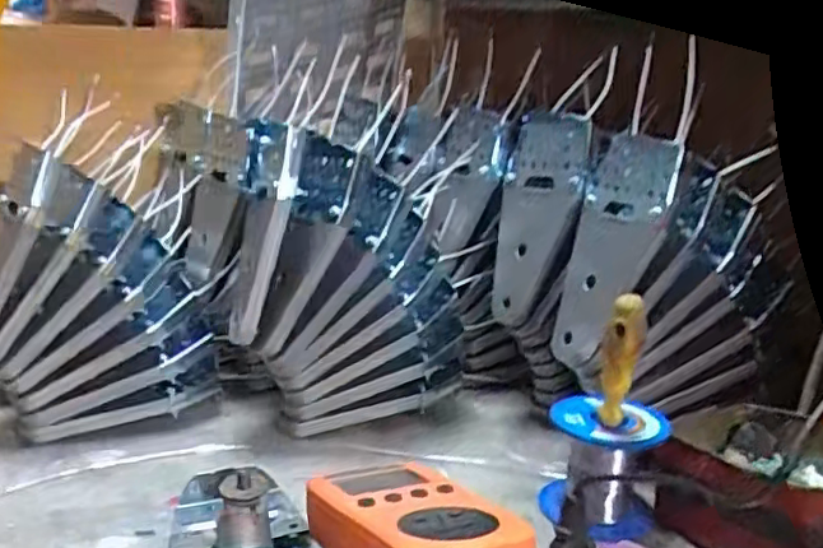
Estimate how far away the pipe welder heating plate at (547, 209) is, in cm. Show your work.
Edges: (560, 114), (511, 329)
Real span ≈ 15.3 cm
Span in pixels = √((560 − 511)² + (329 − 114)²) = 221 px
Focal length ≈ 790 px
Distance from the camera = focal length × real span / span in pixels = 790 × 15.3 / 221 = 54.7 cm
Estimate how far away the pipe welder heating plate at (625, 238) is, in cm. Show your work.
Edges: (646, 135), (581, 376)
Real span ≈ 15.3 cm
Span in pixels = √((646 − 581)² + (376 − 135)²) = 250 px
Distance from the camera = focal length × real span / span in pixels = 790 × 15.3 / 250 = 48.3 cm
